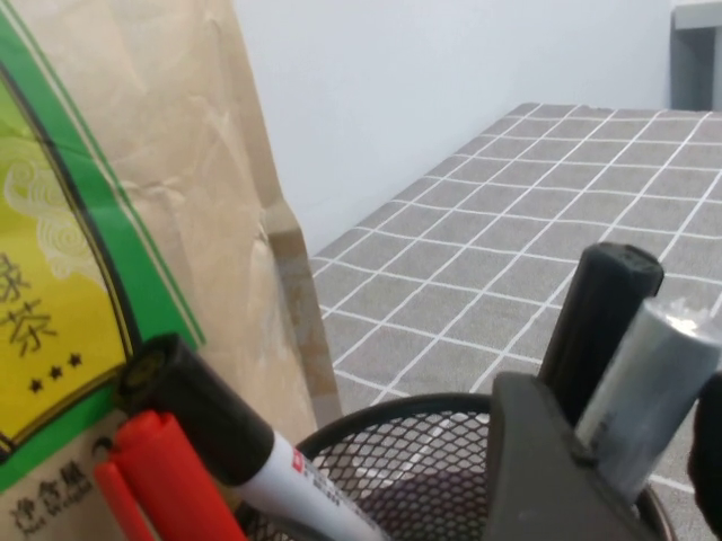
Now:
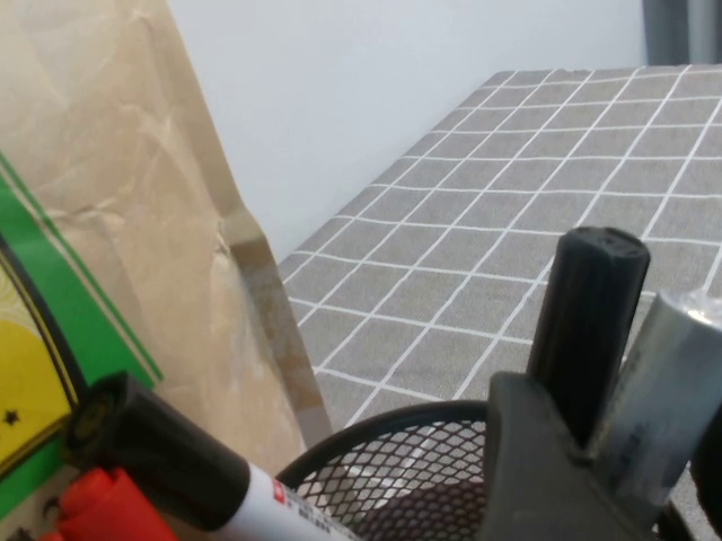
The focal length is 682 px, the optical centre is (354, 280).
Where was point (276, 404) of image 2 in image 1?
[296, 385]
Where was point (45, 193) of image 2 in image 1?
[121, 166]
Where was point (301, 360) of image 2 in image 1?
[321, 347]
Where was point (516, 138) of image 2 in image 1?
[536, 167]
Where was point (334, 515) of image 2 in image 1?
[343, 489]
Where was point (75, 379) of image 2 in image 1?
[132, 333]
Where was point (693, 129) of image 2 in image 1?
[708, 172]
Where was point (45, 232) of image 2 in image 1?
[118, 200]
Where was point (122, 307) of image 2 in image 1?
[176, 274]
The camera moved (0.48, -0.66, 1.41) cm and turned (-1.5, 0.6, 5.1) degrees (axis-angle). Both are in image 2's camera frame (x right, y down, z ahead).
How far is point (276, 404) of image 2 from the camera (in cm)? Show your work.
Match in image 1: (296, 385)
Lens distortion: small
With the camera's turn undone = (296, 385) rotated by (1.5, -0.6, -5.1) degrees = (298, 372)
Shift in y = 372 - 404 = -32 px
Pixels from centre = 372 - 280 = 92 px
Depth = (focal length × move down - pixels from centre × move ahead) / shift = (682 × (-0.66) - 92 × 1.41) / (-32) = (-450.12 - 129.72) / (-32) = -579.84 / (-32) = 18.1 cm
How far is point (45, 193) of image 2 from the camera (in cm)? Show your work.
Match in image 1: (121, 166)
Lens distortion: small
With the camera's turn undone = (121, 166) rotated by (1.5, -0.6, -5.1) degrees = (102, 169)
Shift in x = 102 - 45 = 57 px
Pixels from centre = 102 - 354 = -252 px
Depth = (focal length × move right - pixels from centre × move ahead) / shift = (682 × 0.48 - (-252) × 1.41) / 57 = (327.36 - (-355.32)) / 57 = 682.68 / 57 = 12.0 cm
